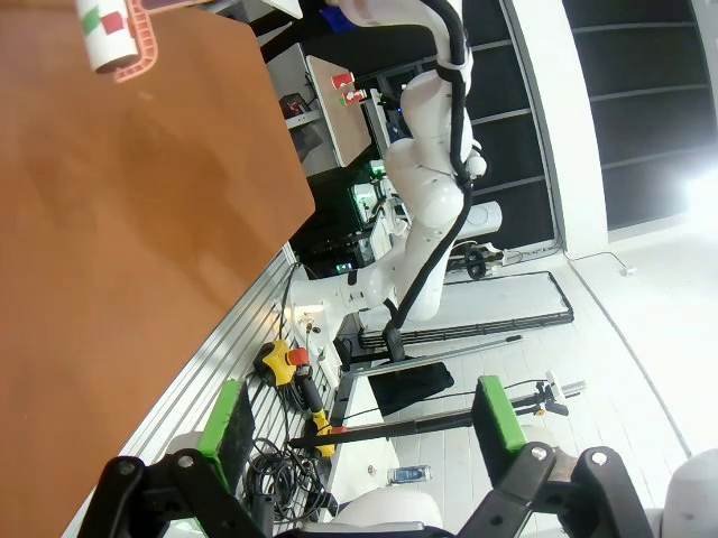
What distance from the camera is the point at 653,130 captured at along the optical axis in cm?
309.6

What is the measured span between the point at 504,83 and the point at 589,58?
89.5 centimetres

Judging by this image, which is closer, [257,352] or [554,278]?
[257,352]

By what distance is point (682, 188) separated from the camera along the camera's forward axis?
10.608 feet

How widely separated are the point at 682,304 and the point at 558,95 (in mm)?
2083

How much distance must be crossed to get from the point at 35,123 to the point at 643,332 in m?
3.14

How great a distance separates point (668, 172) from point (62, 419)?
183.82 inches

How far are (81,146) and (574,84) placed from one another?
3831mm

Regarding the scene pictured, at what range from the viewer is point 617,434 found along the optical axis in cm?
177.1

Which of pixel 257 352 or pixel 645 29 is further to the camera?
pixel 645 29

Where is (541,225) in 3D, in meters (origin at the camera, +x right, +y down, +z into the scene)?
(1.844, -0.497, 3.811)

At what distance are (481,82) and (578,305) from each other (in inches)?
86.45

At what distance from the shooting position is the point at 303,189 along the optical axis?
4.156 feet

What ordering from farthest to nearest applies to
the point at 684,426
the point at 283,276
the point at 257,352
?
1. the point at 684,426
2. the point at 283,276
3. the point at 257,352

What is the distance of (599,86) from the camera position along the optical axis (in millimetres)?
3058

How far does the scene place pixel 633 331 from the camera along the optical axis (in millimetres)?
2399

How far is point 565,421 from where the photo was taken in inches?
79.13

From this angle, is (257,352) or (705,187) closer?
(257,352)

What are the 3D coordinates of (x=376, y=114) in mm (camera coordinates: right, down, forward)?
(130, -1172, 2819)

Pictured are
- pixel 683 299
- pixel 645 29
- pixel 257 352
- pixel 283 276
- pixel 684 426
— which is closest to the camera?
pixel 257 352

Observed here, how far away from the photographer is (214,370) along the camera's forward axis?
713 mm

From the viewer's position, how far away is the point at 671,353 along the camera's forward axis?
2.04 m

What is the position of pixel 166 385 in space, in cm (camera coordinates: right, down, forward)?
(-25.2, 14.5, 48.1)
